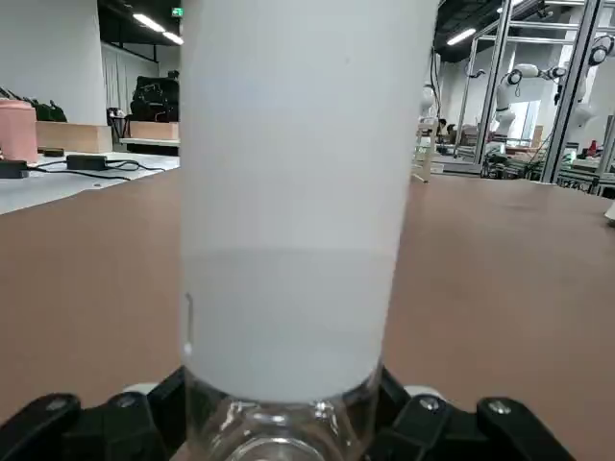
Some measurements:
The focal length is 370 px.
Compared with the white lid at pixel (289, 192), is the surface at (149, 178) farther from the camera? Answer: Yes
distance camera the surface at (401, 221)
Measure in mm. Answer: Approximately 99 mm
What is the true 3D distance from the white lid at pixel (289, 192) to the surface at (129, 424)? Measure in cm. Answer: Approximately 7.1 cm
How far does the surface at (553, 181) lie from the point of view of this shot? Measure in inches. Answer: Approximately 51.1 in
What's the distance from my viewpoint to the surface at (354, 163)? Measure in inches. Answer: Approximately 3.2 in
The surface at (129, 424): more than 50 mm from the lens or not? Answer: Yes
